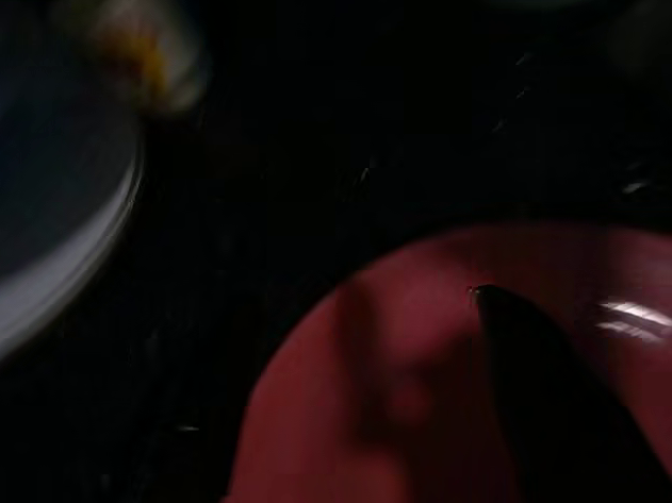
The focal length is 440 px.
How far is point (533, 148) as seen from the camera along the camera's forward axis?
0.768 ft

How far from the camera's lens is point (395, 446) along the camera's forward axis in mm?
163

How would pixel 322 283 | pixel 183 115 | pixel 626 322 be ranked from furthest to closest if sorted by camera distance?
pixel 183 115
pixel 322 283
pixel 626 322

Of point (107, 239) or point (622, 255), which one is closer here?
point (622, 255)

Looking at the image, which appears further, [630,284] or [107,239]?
[107,239]

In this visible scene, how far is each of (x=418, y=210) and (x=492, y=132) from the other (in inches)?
2.71

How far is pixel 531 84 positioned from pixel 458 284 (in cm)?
15.9

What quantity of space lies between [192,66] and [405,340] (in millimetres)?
232

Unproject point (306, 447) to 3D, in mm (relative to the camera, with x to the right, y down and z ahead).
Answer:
(-12, 77, 169)

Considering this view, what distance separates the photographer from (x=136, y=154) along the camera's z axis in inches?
11.88

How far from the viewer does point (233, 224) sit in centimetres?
26.5

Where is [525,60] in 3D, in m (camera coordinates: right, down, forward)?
(0.122, -0.124, 0.278)

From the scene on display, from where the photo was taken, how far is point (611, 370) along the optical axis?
150mm

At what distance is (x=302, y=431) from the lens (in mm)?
173

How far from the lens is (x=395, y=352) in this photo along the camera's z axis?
178 mm

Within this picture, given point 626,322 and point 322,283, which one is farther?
point 322,283

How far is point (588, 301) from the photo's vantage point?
16.1 cm

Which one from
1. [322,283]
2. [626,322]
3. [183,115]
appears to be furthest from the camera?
[183,115]

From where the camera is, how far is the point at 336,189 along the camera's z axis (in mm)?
257

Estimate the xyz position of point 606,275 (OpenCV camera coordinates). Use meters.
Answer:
(0.103, 0.009, 0.164)

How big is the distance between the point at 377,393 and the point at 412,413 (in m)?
0.015
